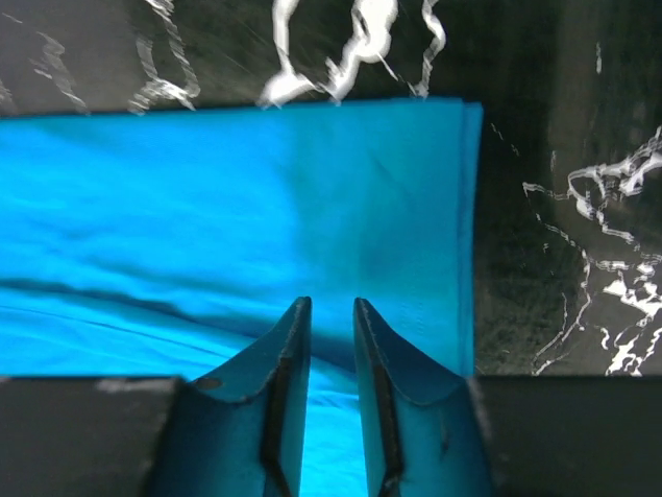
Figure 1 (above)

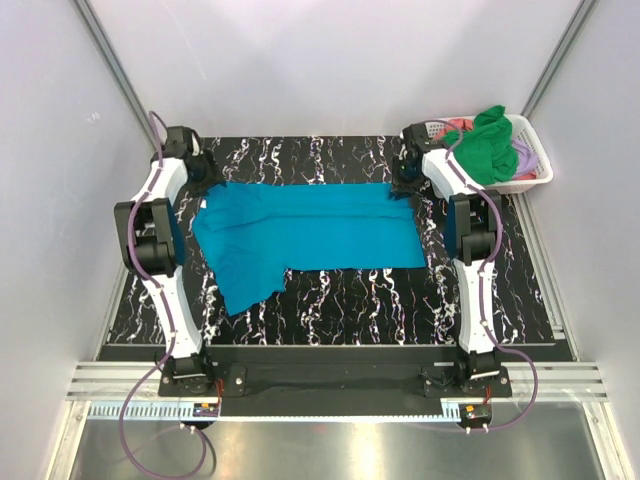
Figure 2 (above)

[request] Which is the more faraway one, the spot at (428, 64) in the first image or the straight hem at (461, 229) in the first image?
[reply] straight hem at (461, 229) in the first image
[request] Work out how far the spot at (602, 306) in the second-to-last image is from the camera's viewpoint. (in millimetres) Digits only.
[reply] 142
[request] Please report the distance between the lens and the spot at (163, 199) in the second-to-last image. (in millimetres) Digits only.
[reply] 165
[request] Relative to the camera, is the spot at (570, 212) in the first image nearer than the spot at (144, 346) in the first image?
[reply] Yes.
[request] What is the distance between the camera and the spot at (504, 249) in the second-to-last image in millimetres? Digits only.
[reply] 142
